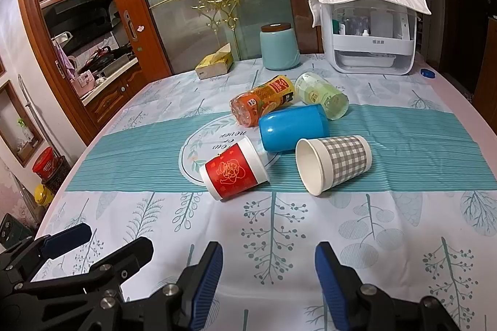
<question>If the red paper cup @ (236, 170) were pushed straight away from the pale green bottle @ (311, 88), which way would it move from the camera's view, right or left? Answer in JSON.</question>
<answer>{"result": "left"}</answer>
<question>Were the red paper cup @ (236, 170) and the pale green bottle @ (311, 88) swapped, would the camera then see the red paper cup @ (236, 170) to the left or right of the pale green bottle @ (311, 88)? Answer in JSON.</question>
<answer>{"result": "right"}</answer>
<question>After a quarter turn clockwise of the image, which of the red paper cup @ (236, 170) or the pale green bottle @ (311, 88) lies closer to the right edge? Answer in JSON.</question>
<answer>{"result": "the pale green bottle"}</answer>
